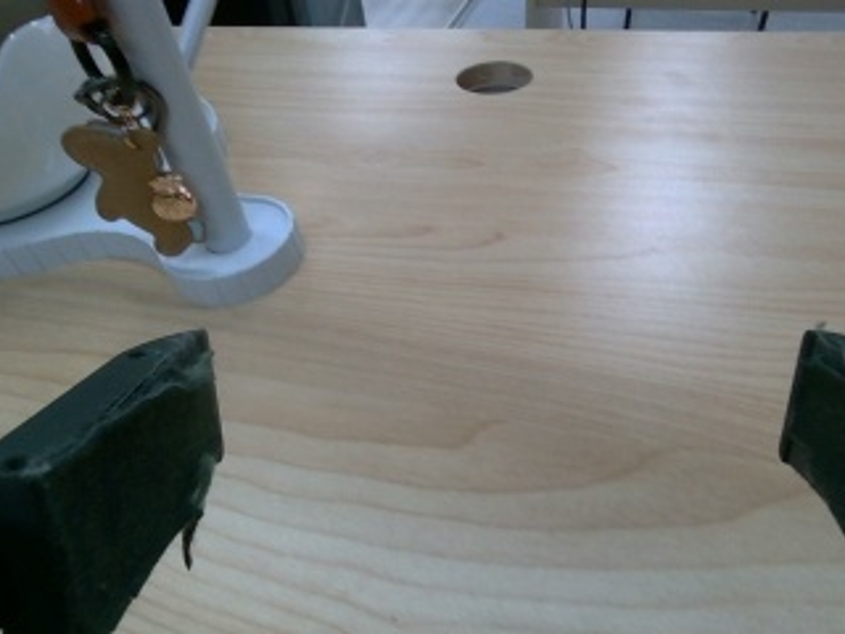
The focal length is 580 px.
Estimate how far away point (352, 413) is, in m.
0.19
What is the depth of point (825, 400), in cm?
7.8
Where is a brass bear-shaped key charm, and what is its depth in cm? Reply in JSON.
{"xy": [143, 196], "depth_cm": 20.5}
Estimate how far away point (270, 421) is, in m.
0.19
